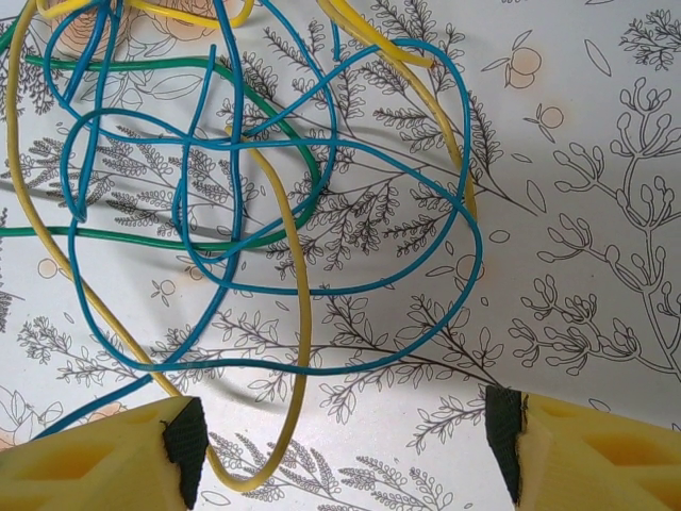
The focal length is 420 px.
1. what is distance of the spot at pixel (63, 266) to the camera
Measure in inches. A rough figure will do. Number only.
6
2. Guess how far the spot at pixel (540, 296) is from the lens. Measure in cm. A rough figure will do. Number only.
13
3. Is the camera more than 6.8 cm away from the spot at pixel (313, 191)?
Yes
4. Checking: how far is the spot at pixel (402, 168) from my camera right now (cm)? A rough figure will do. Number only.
14
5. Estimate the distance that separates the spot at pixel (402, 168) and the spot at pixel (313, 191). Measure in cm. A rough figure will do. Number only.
3
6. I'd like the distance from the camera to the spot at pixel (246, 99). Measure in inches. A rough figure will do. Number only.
6
